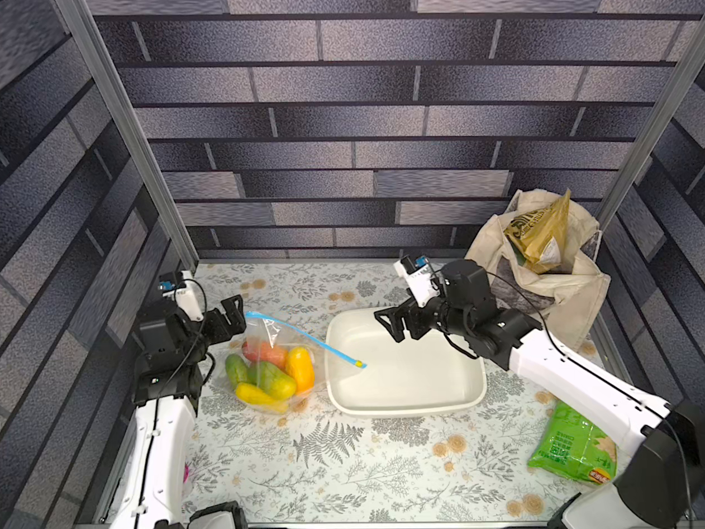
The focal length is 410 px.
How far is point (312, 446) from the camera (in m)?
0.88
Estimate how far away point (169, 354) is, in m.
0.59
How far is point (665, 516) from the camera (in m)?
0.44
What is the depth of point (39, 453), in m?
0.69
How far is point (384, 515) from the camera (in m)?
0.80
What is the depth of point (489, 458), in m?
0.87
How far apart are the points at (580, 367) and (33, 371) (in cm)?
84.4
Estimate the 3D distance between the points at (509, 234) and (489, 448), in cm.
50.8
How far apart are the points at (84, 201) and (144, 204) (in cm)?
24.0
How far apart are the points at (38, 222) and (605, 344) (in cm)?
129.6
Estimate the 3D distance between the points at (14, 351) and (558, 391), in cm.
81.5
